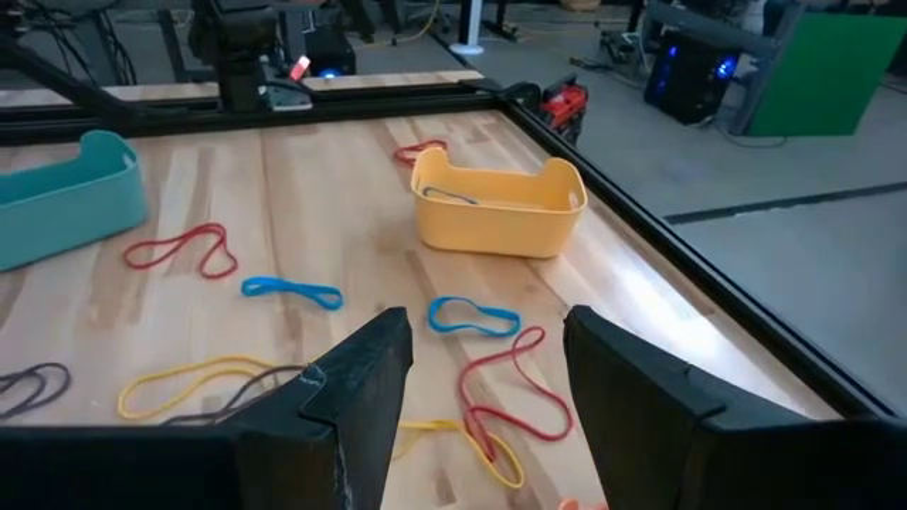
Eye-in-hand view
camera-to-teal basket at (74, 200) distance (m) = 0.367
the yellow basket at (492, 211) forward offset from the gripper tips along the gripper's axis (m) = 0.276
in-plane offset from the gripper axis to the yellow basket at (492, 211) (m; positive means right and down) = [0.023, 0.049]
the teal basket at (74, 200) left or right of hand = left
